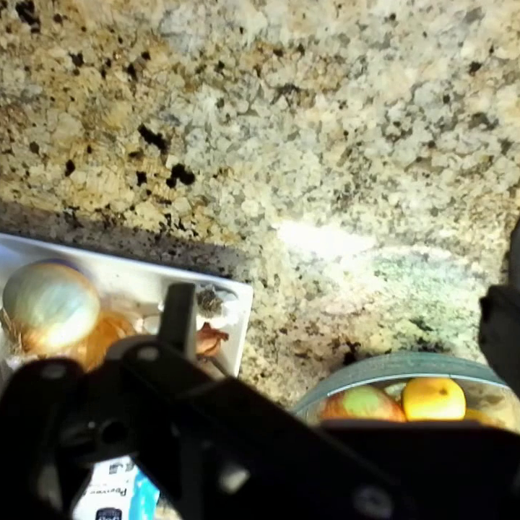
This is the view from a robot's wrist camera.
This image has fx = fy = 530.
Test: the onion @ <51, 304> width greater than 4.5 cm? Yep.
